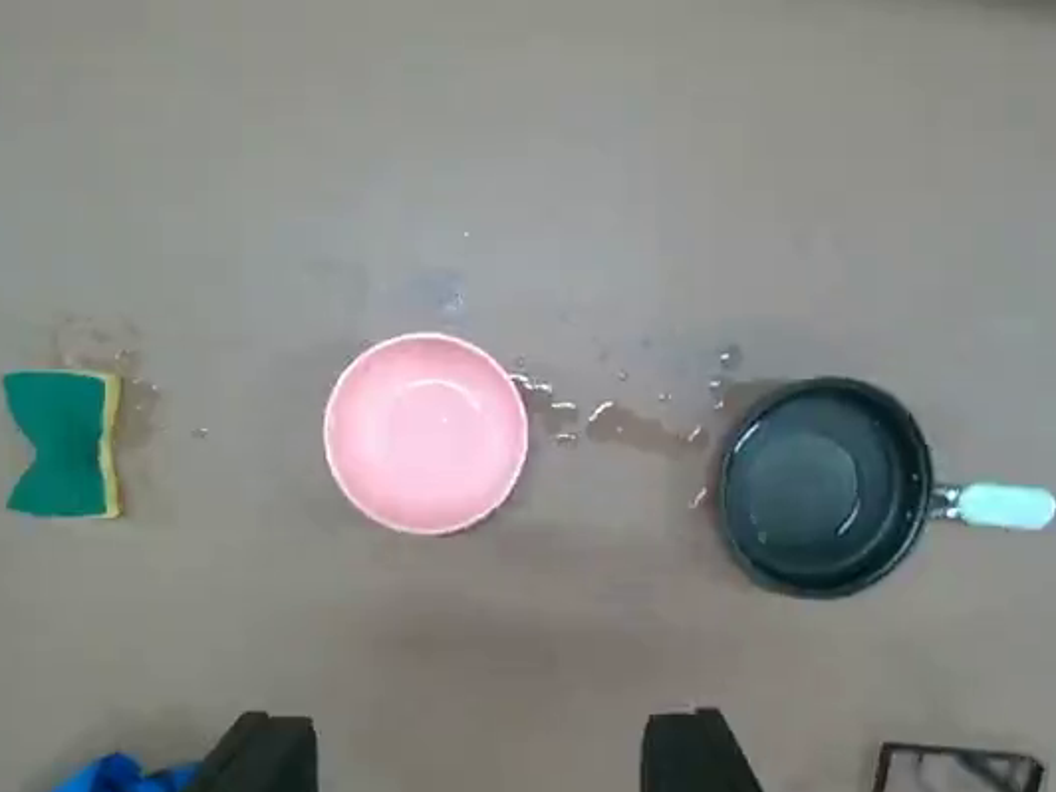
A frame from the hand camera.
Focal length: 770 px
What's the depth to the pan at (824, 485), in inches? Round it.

23 inches from the camera.

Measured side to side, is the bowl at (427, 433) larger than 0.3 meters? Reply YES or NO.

NO

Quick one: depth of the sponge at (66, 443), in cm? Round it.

That's 53 centimeters.

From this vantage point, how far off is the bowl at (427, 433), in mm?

The camera is 559 millimeters from the bowl at (427, 433).

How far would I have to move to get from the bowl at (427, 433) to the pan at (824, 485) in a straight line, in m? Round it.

0.30 meters or so.

